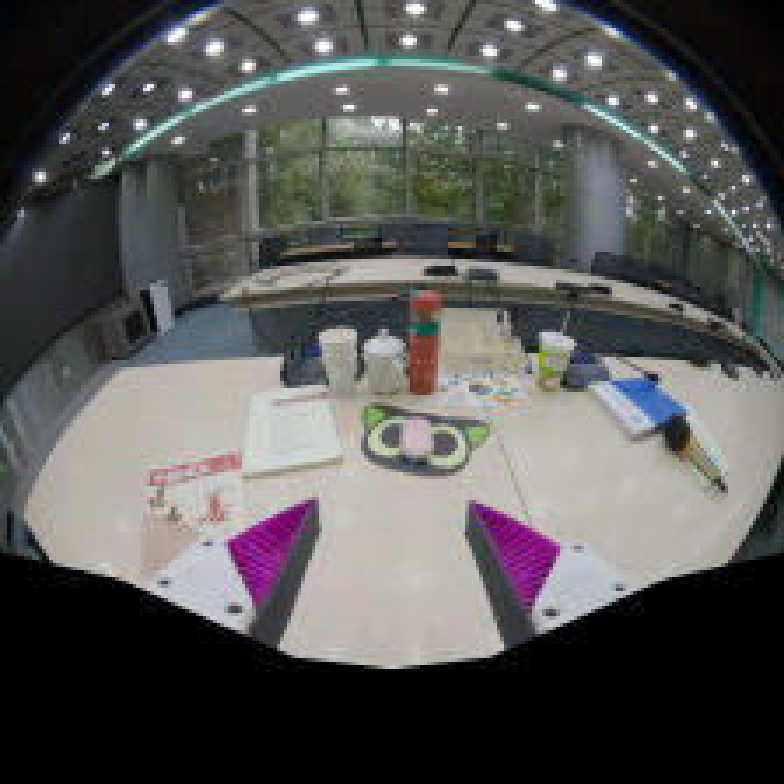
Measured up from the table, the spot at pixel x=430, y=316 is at 7.1 in.
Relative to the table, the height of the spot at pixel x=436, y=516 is 0.0 in.
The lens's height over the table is 14.9 in.
